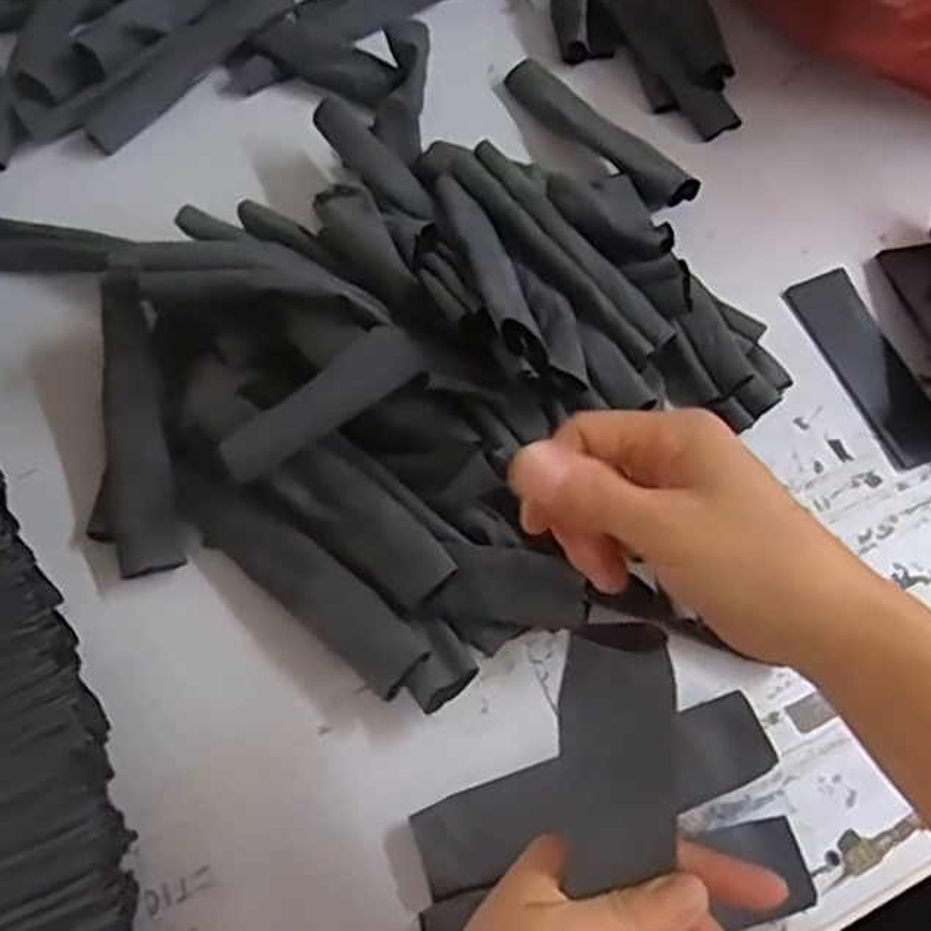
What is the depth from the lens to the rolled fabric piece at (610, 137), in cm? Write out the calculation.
Opposite edges: (508, 72), (684, 202)
Actual size across the line of sight: about 15.8 cm
Size in the image = sqrt((684 - 508)^2 + (202 - 72)^2) = 219 px
Focal length: about 920 px
Depth = focal length * actual size / size in the image = 920 * 15.8 / 219 = 66.4 cm
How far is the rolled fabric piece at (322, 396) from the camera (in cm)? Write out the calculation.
Opposite edges: (226, 467), (413, 339)
Actual size across the line of sight: about 12.4 cm
Size in the image = sqrt((413 - 226)^2 + (467 - 339)^2) = 227 px
Depth = focal length * actual size / size in the image = 920 * 12.4 / 227 = 50.3 cm
